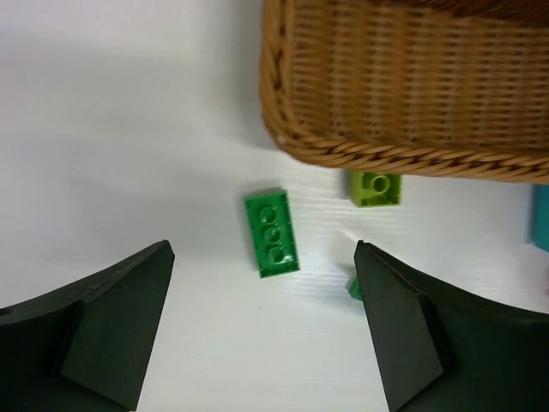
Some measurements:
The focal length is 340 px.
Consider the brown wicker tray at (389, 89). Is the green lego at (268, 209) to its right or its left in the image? left
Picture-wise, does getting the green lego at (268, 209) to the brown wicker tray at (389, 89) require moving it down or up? up
